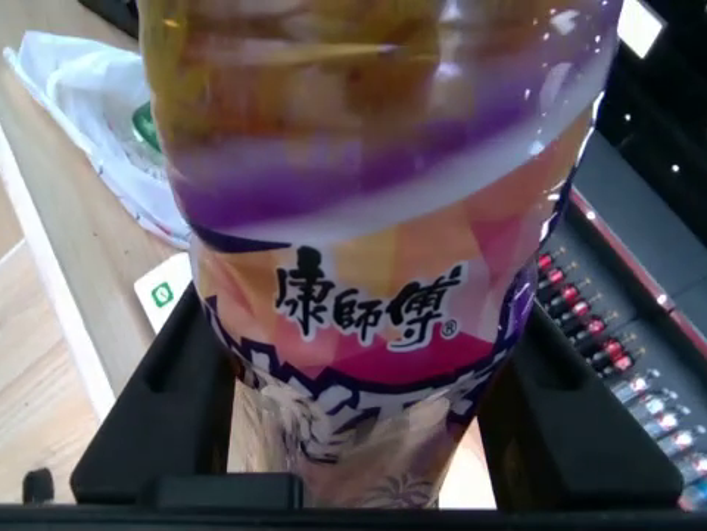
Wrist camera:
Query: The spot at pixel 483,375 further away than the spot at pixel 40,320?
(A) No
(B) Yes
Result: (A) No
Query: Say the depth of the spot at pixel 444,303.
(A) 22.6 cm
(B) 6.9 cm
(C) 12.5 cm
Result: (B) 6.9 cm
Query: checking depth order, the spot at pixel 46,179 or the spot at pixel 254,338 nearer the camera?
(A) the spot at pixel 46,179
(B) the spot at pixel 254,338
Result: (B) the spot at pixel 254,338
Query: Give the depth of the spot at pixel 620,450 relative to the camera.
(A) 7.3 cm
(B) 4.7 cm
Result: (A) 7.3 cm
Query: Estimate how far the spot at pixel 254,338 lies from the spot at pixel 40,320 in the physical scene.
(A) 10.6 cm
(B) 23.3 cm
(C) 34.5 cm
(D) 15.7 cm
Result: (C) 34.5 cm
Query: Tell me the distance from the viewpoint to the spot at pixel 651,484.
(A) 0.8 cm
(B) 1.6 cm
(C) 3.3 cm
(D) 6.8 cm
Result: (D) 6.8 cm
